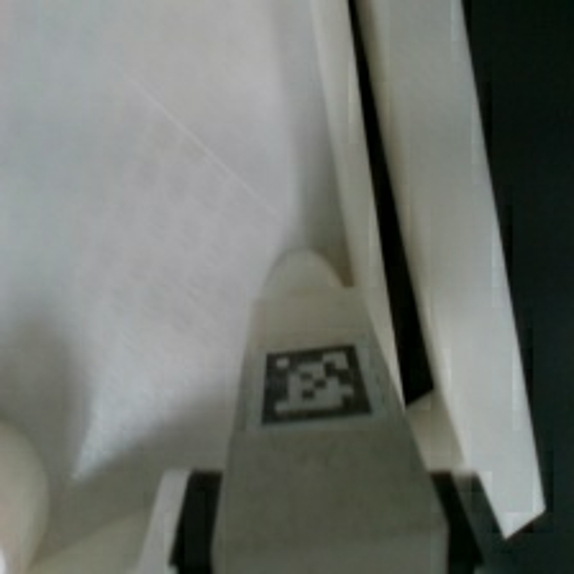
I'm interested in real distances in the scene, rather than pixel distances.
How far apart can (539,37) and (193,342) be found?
11.9 centimetres

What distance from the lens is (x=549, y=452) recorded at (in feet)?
0.477

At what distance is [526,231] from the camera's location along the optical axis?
0.134m

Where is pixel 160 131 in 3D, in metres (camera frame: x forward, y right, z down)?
(0.122, -0.039, -0.026)

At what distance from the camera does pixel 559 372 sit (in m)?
0.141

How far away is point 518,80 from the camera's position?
0.128 m

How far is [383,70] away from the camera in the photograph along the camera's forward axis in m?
0.104

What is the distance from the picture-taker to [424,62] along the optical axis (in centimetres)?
10.3

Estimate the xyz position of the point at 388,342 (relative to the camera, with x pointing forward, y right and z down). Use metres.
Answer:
(0.106, 0.025, 0.009)

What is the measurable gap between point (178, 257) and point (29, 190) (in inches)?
2.15

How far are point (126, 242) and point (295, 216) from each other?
0.050m

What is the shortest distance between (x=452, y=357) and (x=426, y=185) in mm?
29

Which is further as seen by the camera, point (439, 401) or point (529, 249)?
point (529, 249)

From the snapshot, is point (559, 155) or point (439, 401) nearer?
point (439, 401)

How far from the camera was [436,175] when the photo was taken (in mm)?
107

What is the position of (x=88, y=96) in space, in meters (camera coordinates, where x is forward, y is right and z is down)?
(0.127, -0.064, -0.033)

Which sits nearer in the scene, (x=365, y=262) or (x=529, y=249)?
(x=365, y=262)

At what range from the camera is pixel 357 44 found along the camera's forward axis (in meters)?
0.112

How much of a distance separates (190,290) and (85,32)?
0.057 meters

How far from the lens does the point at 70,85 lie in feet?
0.420
